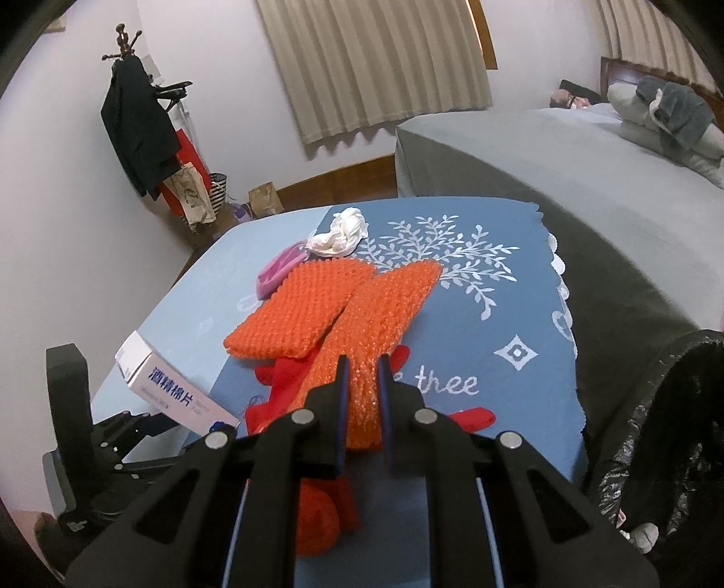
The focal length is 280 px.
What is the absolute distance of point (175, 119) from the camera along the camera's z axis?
1.339 meters

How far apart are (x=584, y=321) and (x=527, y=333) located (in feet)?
1.351

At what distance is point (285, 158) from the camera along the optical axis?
73.10 inches

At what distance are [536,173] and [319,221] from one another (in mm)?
537

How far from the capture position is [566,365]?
0.166 m

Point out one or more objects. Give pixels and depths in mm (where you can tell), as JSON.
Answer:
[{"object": "crumpled white tissue", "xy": [340, 233], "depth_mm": 323}, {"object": "patterned blue cloth", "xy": [497, 316], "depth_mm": 215}, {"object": "black bag", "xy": [669, 443]}, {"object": "grey bed", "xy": [565, 180], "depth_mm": 466}]

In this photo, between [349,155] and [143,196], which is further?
[349,155]

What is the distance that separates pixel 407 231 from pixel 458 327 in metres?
0.168

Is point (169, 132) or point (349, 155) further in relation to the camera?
point (349, 155)

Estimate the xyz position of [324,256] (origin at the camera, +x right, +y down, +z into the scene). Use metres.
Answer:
(-0.048, -0.050, 0.333)

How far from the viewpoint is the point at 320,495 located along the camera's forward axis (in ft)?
0.385

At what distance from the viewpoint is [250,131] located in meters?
1.656

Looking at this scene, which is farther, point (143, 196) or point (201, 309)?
point (143, 196)

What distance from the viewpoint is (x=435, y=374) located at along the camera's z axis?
19.4 centimetres

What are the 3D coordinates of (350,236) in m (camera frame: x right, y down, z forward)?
(-0.017, -0.073, 0.326)

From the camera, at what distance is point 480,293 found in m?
0.239

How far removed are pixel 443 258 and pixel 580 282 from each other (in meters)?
0.382

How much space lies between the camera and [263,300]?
31.8cm
